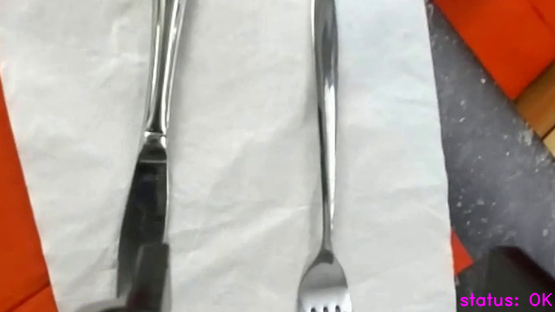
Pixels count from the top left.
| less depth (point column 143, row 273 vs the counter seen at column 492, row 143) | point column 143, row 273 |
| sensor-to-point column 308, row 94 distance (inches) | 11.1 |
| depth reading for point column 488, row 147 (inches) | 12.2 |
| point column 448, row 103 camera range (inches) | 11.9 |
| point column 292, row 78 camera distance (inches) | 11.0 |
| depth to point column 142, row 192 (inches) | 10.2 |
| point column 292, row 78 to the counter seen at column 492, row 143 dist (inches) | 4.4 |
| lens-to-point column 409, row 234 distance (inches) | 11.8 |
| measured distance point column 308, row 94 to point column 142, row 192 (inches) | 3.6 |
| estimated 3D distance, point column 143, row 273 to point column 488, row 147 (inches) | 9.0 |
